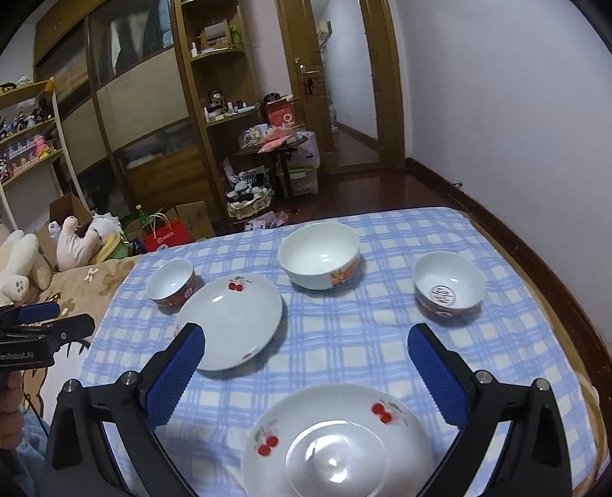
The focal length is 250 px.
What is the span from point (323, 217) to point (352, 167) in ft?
2.62

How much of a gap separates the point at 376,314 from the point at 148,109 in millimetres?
1524

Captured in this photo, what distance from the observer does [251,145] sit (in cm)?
125.0

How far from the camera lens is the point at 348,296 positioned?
35.8 cm

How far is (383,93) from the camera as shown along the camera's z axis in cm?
160.5

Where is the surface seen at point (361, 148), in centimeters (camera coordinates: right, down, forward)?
(47.7, -85.7, 194.0)

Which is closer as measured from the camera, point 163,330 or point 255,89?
point 163,330

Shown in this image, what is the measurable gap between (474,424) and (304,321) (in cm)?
29.1

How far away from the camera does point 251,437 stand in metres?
0.19

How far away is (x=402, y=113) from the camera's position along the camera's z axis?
169.6cm

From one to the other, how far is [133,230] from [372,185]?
1643 millimetres

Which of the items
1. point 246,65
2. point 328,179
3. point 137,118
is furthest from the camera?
point 328,179

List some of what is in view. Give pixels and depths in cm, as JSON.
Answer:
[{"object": "cherry-print plate", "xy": [339, 448], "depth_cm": 18.5}]

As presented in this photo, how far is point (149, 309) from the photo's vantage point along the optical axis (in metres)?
0.41

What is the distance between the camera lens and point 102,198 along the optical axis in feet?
4.56

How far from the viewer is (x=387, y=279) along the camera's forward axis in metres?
0.37

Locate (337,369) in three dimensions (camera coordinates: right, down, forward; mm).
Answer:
(37, 142, 261)

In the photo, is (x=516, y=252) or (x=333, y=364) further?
(x=516, y=252)
